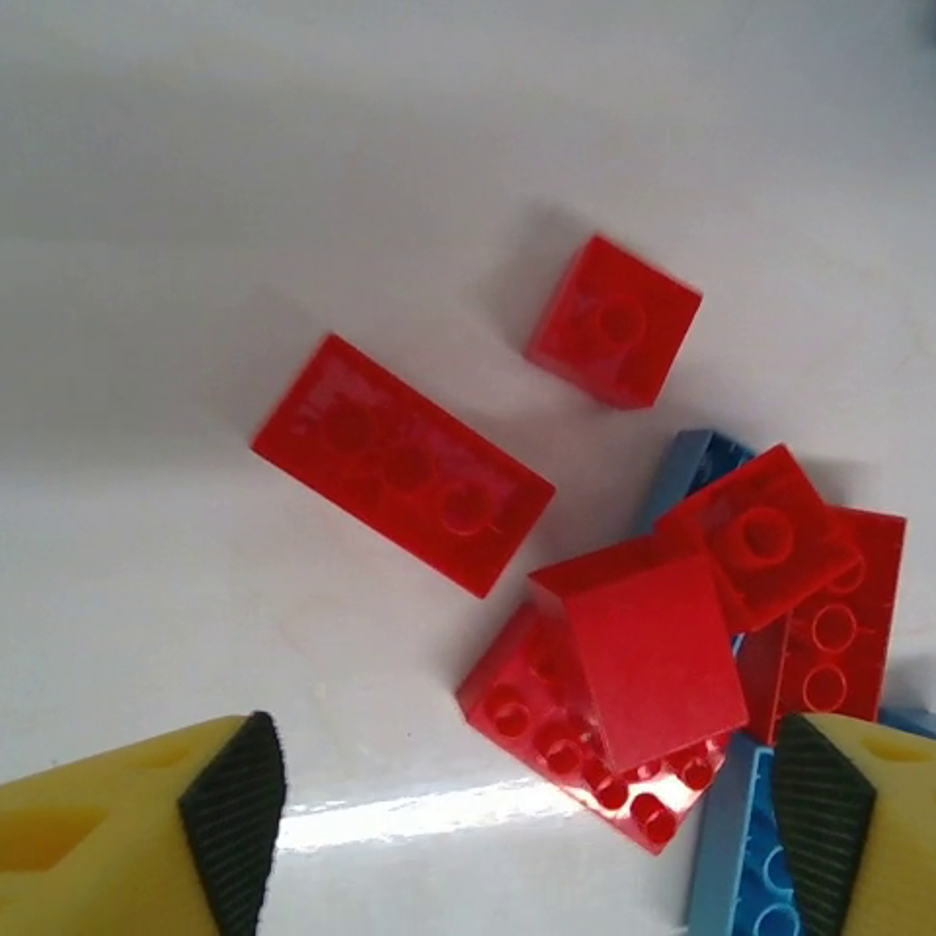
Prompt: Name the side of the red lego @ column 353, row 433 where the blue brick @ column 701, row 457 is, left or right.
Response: right

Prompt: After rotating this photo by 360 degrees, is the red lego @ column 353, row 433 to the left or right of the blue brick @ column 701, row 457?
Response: left

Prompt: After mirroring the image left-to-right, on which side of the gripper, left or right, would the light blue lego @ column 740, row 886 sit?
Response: left

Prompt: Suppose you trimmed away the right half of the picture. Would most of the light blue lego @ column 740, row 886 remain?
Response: no

